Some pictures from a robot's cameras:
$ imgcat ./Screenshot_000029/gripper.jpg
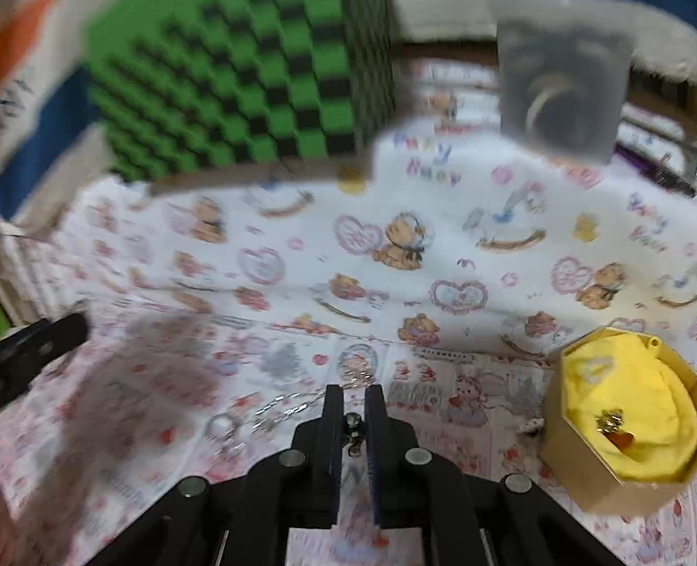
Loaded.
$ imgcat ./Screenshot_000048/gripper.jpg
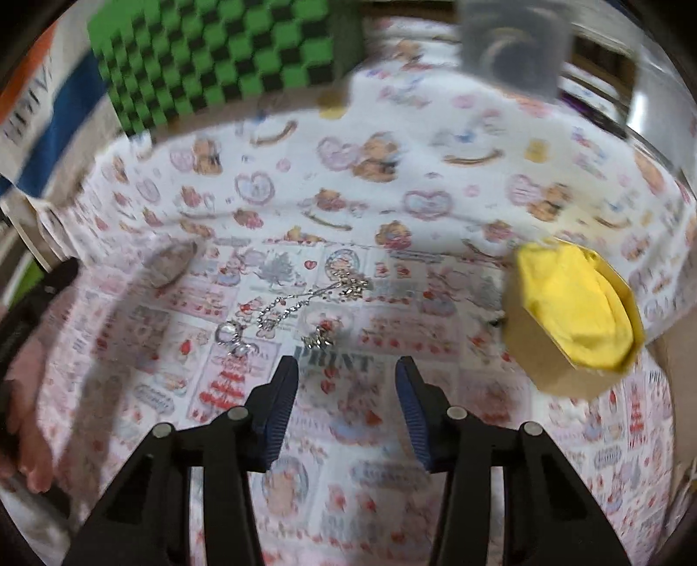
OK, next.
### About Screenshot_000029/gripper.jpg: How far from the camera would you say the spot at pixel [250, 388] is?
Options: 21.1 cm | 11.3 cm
21.1 cm

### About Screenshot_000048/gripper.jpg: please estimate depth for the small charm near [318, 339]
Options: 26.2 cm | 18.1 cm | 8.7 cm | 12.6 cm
18.1 cm

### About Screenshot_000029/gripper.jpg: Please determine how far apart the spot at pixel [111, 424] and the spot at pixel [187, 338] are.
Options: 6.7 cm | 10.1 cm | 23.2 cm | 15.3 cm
10.1 cm

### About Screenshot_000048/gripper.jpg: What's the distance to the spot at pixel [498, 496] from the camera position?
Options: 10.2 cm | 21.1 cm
10.2 cm

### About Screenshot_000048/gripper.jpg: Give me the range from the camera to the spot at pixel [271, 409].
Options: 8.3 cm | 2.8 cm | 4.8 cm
8.3 cm

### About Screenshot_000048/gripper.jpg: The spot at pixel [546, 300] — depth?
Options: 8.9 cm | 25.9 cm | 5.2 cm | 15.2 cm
15.2 cm

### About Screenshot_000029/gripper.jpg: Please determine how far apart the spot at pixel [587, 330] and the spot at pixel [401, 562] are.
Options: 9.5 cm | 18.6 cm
18.6 cm

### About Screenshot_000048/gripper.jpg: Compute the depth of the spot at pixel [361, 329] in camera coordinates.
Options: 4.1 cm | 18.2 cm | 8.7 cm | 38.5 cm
18.2 cm

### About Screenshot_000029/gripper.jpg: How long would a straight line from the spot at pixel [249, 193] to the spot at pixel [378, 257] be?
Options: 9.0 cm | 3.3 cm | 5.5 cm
9.0 cm

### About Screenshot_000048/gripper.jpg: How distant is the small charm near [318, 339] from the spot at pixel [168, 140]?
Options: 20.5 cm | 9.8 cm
20.5 cm

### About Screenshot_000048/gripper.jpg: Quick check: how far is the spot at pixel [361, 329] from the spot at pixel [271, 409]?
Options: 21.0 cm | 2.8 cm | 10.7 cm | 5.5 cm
10.7 cm

